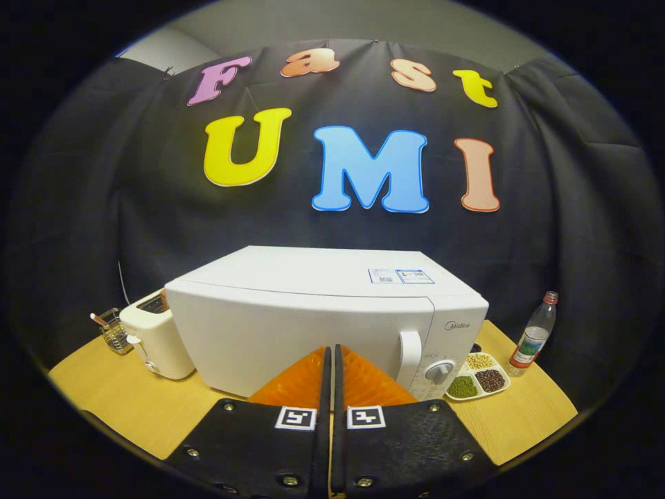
**Pick the nearer of the point at (296,260) and the point at (179,191).**
The point at (296,260).

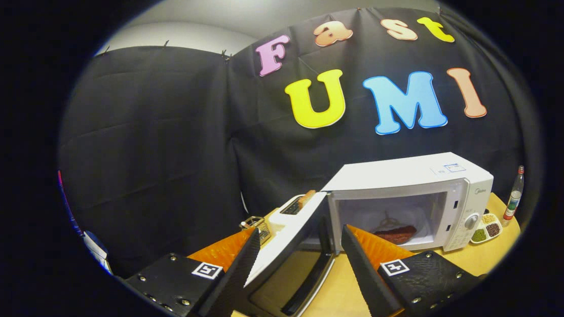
**Pick the nearer of the point at (277,184) and the point at (315,156).**
The point at (315,156).

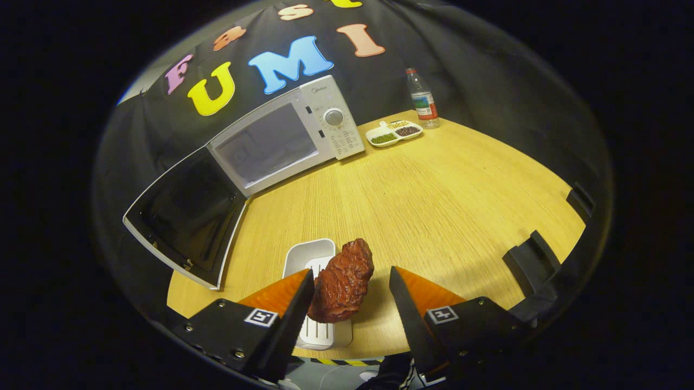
**Pick the nearer of the point at (274,206) and the point at (376,220).**
The point at (376,220).

